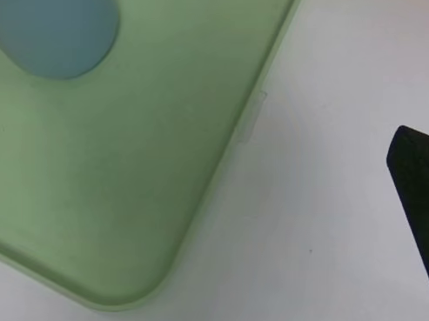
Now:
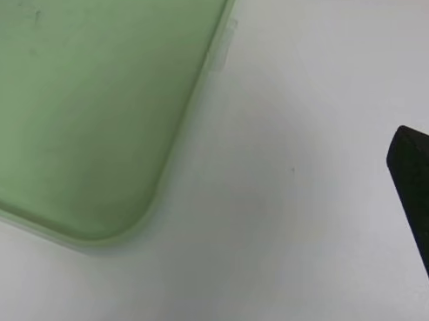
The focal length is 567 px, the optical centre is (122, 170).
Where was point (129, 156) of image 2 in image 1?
[150, 220]
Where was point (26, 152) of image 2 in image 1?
[48, 206]
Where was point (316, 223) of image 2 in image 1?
[331, 308]
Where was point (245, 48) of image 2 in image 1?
[274, 122]
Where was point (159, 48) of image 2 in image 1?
[188, 113]
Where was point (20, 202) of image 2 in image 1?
[39, 255]
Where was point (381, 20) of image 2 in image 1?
[413, 108]
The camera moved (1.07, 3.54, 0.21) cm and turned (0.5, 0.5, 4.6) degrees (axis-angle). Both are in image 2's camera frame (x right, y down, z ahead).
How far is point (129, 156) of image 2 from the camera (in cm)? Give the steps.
Same point in image 1: (150, 220)
Lens distortion: small
Without the rotation = (150, 220) rotated by (-0.5, -0.5, -4.6) degrees = (149, 223)
Disparity in y = 223 - 156 = 67 px
Pixels from centre = 223 - 170 = 53 px
Depth = (focal length · move down - pixels from centre · move ahead) / disparity = (567 · 3.54 - 53 · 0.21) / 67 = (2007.18 - 11.13) / 67 = 1996.05 / 67 = 29.8 cm
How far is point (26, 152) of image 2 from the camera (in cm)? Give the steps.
Same point in image 1: (48, 206)
Lens distortion: small
Without the rotation = (48, 206) rotated by (-0.5, -0.5, -4.6) degrees = (46, 217)
Disparity in y = 217 - 152 = 65 px
Pixels from centre = 217 - 170 = 47 px
Depth = (focal length · move down - pixels from centre · move ahead) / disparity = (567 · 3.54 - 47 · 0.21) / 65 = (2007.18 - 9.87) / 65 = 1997.31 / 65 = 30.7 cm
